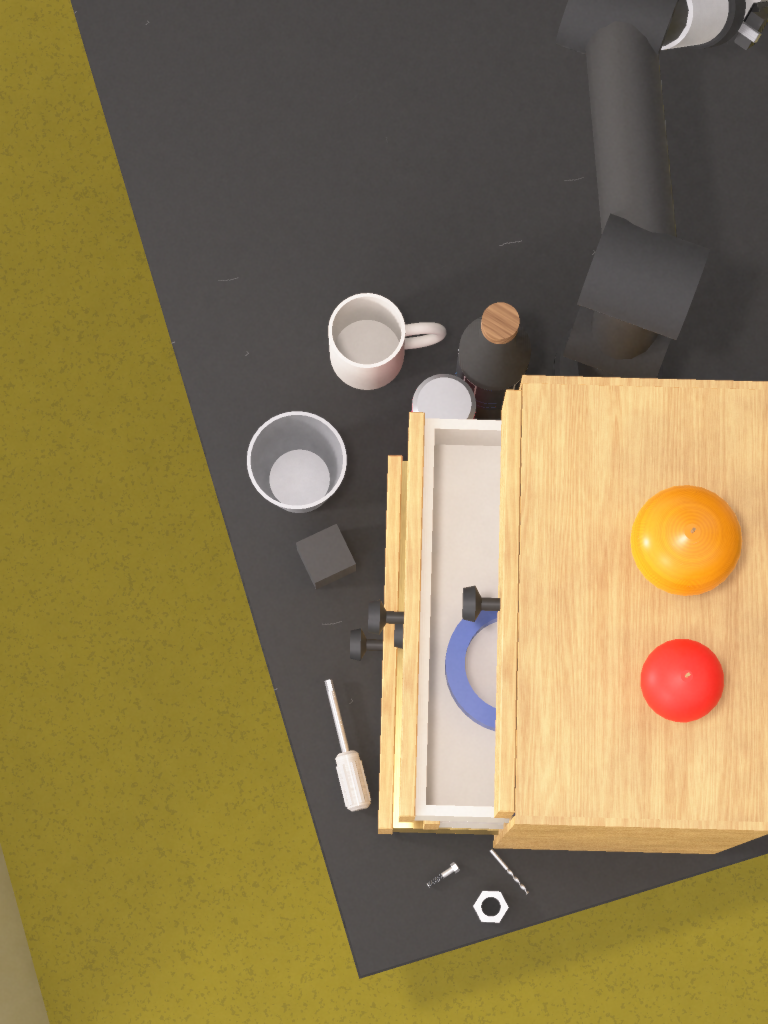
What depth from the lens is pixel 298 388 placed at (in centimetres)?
225.7

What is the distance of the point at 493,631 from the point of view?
2.04m

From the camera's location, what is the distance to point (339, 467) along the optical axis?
217.7cm

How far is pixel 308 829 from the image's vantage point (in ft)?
9.54

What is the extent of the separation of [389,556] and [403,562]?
0.02m

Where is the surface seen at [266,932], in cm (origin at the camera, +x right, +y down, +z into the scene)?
(-13.3, 47.5, 288.5)

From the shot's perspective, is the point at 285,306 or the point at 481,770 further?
the point at 285,306

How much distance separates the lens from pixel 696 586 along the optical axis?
182.3 cm

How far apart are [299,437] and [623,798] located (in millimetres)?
519

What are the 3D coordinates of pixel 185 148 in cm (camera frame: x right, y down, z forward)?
(-17.8, -32.7, 229.7)

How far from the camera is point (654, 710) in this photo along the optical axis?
183.1 cm

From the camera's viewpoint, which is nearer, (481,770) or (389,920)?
(481,770)

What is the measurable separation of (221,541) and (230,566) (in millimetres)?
31

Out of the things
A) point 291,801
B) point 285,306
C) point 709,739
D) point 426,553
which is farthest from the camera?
point 291,801

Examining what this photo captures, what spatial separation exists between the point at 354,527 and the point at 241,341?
0.640 ft

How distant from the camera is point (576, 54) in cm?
231.4

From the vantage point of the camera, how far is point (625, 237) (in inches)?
73.44
